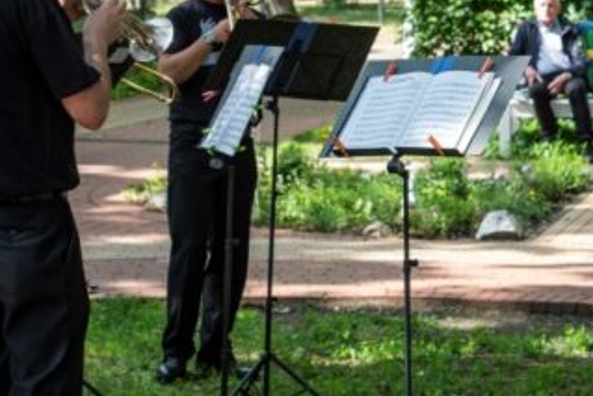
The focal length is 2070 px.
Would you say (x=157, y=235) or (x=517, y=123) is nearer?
(x=157, y=235)

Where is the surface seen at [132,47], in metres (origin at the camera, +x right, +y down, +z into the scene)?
(-0.57, -0.53, 7.21)

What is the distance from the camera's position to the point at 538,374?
8984 millimetres

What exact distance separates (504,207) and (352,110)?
6.69m

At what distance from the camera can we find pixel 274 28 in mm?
7539

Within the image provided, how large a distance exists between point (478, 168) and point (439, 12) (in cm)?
402

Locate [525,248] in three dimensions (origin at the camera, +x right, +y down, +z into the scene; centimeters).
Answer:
(140, 31, 1266)

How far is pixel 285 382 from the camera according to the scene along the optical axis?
8.89 metres

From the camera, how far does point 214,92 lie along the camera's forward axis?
25.6 ft

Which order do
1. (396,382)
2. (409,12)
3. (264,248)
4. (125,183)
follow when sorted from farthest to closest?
1. (409,12)
2. (125,183)
3. (264,248)
4. (396,382)

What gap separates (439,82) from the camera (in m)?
6.77

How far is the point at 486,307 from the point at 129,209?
4.59 meters

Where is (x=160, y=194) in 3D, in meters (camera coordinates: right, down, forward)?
(-0.97, -0.03, 14.84)

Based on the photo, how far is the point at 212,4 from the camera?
8.53 metres

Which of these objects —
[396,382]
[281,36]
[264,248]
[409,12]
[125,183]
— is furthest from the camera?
[409,12]

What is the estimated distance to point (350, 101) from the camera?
23.1 ft

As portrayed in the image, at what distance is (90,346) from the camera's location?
9.62 meters

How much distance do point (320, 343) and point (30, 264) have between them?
410 centimetres

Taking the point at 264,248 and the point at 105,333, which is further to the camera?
the point at 264,248

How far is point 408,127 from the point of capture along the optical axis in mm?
6704

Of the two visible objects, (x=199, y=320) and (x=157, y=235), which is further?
(x=157, y=235)

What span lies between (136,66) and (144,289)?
400 cm

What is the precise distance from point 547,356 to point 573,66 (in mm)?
7756
